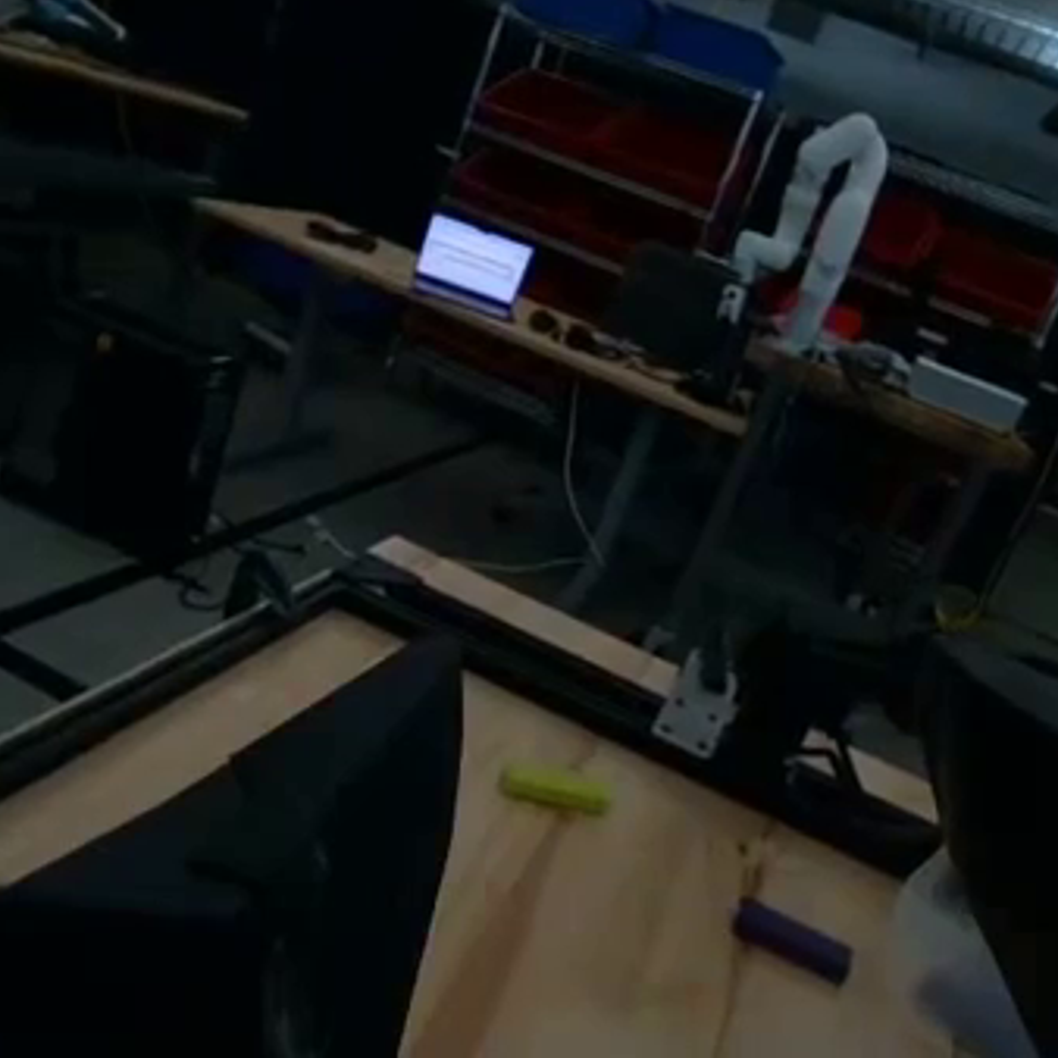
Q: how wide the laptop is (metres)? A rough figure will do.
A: 0.3 meters
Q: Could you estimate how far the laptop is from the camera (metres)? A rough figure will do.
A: 2.9 meters
